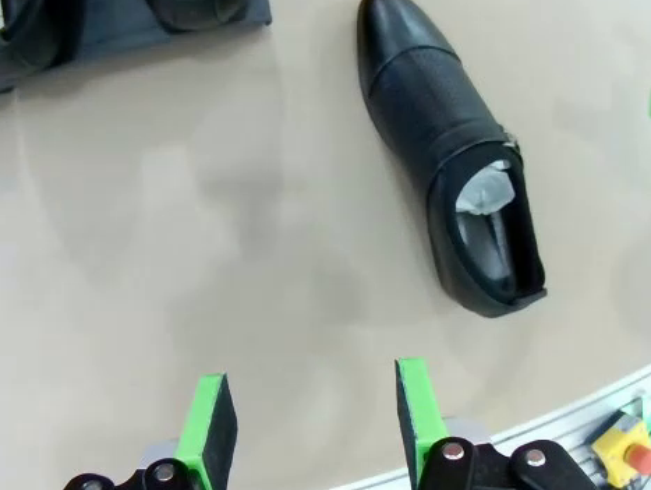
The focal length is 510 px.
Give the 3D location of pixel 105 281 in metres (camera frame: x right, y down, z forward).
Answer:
(-0.177, 0.029, 0.380)

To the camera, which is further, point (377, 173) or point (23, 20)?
point (377, 173)

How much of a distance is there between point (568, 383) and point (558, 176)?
0.660 feet

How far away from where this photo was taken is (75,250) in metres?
0.375

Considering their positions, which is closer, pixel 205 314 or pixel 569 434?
pixel 205 314

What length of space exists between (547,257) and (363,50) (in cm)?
24.7

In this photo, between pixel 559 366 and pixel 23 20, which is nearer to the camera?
pixel 23 20

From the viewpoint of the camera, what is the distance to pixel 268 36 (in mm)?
391

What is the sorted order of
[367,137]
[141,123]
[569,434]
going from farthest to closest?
1. [569,434]
2. [367,137]
3. [141,123]

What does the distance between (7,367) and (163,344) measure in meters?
0.147

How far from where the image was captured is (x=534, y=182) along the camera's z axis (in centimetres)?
43.3

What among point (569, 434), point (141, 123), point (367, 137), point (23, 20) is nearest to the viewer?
point (23, 20)

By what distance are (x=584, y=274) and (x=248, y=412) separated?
336 millimetres

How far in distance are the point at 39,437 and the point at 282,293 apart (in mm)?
255

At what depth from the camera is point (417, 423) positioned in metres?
0.112

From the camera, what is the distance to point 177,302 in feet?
1.281

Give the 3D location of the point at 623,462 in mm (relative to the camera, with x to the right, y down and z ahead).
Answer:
(405, 290, 557)

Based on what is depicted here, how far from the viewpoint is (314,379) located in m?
0.411

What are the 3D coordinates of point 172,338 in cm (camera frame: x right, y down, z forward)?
(-12.3, 7.5, 39.1)

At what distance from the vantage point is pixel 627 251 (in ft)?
1.490

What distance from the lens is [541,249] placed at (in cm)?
43.8

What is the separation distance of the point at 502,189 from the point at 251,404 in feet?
0.859

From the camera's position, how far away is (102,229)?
0.378m
